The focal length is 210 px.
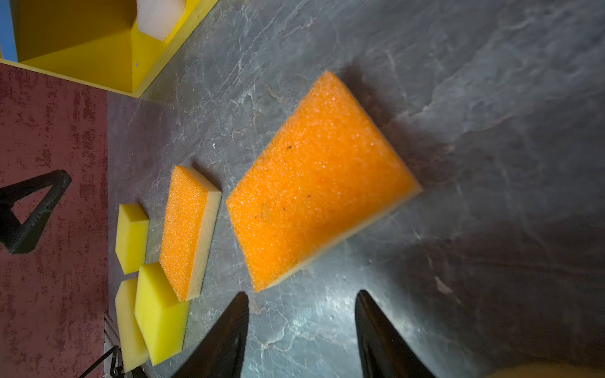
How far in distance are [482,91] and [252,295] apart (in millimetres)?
184

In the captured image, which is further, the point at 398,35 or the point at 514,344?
the point at 398,35

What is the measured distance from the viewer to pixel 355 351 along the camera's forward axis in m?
0.115

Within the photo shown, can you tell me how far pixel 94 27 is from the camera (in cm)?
33.5

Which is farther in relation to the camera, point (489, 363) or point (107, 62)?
point (107, 62)

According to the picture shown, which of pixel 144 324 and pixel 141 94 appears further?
pixel 141 94

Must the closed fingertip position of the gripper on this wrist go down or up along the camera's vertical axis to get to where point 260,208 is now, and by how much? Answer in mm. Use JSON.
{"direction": "up", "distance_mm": 35}

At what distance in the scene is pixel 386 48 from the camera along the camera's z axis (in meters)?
0.107

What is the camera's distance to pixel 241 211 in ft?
0.497

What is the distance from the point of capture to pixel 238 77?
0.622 feet

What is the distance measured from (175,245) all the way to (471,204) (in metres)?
0.247

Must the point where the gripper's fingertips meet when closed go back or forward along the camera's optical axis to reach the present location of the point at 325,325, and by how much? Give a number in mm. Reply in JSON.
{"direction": "forward", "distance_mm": 34}

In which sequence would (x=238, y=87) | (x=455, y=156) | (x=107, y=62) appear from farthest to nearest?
(x=107, y=62), (x=238, y=87), (x=455, y=156)

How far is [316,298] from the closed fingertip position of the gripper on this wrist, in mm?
44

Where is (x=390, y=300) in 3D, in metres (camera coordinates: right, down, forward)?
(0.045, 0.053, 0.104)

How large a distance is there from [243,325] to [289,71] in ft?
0.473

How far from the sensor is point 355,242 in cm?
11.6

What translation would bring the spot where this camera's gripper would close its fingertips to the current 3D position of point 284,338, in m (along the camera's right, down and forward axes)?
(-0.008, 0.051, 0.055)

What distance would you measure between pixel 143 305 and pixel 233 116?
0.242 metres

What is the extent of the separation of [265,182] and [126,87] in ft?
1.268

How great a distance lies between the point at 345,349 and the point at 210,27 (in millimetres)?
285

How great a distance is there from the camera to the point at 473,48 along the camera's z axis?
3.37 inches

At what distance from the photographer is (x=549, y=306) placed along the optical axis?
71 mm

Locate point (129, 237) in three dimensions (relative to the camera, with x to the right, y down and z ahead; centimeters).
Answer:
(-26.0, 7.7, 32.8)

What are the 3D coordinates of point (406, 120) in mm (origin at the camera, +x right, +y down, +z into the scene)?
(51, -28, 100)

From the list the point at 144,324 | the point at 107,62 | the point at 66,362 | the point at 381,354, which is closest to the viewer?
the point at 381,354

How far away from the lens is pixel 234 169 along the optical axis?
191 mm
